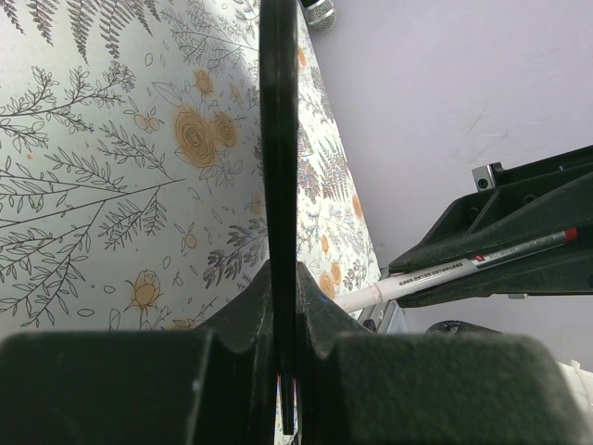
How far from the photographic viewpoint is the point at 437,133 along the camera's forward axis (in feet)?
1.890

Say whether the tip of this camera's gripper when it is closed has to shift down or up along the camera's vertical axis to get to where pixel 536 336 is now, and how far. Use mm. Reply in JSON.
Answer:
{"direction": "down", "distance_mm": 166}

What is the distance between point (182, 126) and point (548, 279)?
22.5cm

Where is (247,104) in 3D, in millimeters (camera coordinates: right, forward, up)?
(-39, 337, 113)

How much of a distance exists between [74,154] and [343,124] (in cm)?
51.8

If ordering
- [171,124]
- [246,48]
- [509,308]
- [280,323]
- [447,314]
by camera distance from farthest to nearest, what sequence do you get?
[447,314] > [509,308] > [246,48] > [171,124] > [280,323]

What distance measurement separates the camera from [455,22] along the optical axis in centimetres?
53.6

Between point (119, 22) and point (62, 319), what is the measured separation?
175 millimetres

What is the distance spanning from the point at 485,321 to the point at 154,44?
63.7cm

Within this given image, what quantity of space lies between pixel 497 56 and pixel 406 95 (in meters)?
0.135

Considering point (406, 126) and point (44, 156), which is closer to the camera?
point (44, 156)

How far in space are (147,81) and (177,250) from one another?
0.357 ft

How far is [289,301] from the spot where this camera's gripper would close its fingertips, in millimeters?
63

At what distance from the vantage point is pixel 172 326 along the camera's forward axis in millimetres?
199

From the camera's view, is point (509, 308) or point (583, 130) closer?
point (583, 130)

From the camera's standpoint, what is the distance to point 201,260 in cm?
23.2

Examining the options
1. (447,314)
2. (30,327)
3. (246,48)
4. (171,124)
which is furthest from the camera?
(447,314)

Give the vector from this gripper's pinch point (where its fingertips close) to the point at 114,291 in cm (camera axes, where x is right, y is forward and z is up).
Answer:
(-8.2, 2.4, -1.3)

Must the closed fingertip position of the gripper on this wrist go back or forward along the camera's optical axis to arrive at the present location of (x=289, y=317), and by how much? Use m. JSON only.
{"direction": "back", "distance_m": 0.060}

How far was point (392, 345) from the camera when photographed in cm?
3.3

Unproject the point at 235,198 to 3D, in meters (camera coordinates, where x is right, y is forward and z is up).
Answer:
(-0.042, 0.283, 0.021)

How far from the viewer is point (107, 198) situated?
0.594 feet

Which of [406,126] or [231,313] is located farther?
[406,126]

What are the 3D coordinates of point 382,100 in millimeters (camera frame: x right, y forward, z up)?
(154, 599, 207)

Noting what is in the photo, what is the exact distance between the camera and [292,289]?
8.4cm

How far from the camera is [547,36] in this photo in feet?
1.632

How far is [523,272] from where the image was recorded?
15.5 centimetres
